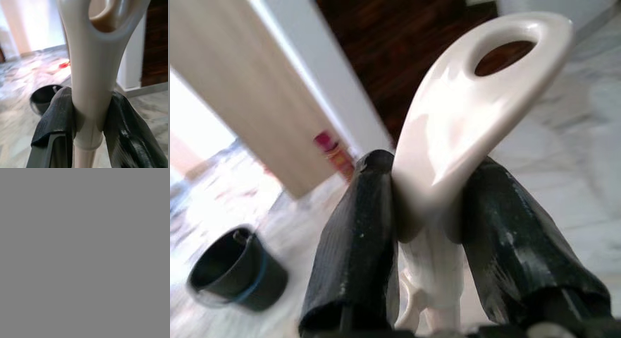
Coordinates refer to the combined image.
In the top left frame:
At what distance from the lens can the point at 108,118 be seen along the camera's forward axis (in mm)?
77

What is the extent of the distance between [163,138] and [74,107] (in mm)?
1070

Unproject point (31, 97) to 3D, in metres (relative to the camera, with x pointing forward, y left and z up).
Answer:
(1.094, 0.416, -0.108)

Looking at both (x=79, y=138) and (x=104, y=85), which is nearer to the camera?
(x=104, y=85)

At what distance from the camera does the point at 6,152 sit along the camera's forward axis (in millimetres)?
992

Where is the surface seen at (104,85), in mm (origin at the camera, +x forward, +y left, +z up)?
(65, -9, -1)

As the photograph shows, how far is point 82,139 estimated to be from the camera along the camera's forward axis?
0.09 metres

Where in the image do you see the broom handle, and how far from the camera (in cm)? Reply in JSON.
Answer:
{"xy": [94, 88], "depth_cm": 6.4}

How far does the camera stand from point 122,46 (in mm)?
64

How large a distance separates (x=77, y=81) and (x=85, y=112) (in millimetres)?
19

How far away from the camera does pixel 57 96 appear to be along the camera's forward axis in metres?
0.08

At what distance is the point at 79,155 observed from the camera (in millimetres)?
109

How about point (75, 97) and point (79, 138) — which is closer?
point (75, 97)

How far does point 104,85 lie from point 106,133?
3.1 cm

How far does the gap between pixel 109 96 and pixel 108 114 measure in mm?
13

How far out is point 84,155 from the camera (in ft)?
0.36

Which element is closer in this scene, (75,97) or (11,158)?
(75,97)

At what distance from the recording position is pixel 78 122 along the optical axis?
0.08 metres
